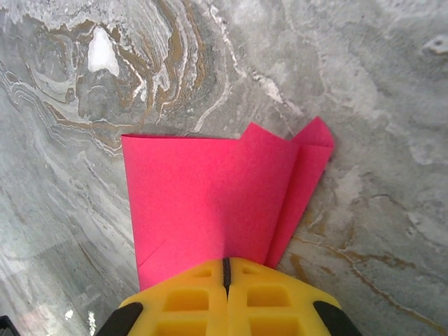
What's the 3D distance the surface at (406, 205) to the paper at (210, 196), in mm? Roughly is fine.

About 55 millimeters apart.

The surface at (350, 103) closer than the paper at (210, 196)? Write 1 for yes and 0 for no.

1

From the camera, how far is the surface at (406, 205), in mm? Roughly is fine.

61 millimeters.

Between the surface at (266, 41) and the surface at (193, 159), what's closest to the camera?

That would be the surface at (266, 41).

